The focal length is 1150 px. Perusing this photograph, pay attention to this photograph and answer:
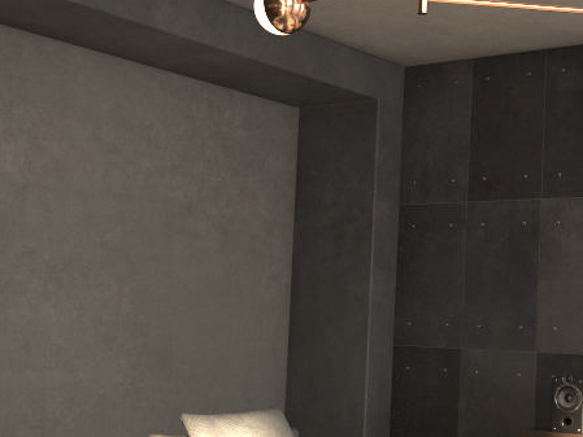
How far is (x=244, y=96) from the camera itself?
8.19 metres

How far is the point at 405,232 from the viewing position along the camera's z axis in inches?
324

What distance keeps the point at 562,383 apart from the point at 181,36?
3.04m

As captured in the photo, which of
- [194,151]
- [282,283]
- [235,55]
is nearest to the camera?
[235,55]

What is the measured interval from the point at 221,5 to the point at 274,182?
1769mm

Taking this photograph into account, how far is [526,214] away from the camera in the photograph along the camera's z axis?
7.60m

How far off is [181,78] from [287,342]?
6.90 feet

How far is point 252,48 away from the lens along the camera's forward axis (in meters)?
7.17

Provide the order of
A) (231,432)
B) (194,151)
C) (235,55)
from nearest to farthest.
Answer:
(231,432) → (235,55) → (194,151)

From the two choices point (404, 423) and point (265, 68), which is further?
point (404, 423)

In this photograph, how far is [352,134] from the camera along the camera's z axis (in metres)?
8.27

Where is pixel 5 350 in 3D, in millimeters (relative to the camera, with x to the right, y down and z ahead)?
(-1616, 757, 6648)

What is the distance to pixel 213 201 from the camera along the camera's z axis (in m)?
7.93

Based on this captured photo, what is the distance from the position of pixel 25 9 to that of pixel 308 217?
112 inches

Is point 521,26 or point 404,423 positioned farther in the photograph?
point 404,423

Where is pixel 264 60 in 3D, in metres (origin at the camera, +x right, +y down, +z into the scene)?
(-0.16, -0.99, 7.25)

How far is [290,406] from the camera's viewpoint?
839 centimetres

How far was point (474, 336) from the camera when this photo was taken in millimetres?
7760

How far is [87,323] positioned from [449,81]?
304 cm

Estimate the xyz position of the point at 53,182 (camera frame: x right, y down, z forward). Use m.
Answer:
(-1.40, -0.21, 6.94)

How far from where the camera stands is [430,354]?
7978mm

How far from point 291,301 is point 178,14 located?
8.51 feet

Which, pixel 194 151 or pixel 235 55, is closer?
pixel 235 55
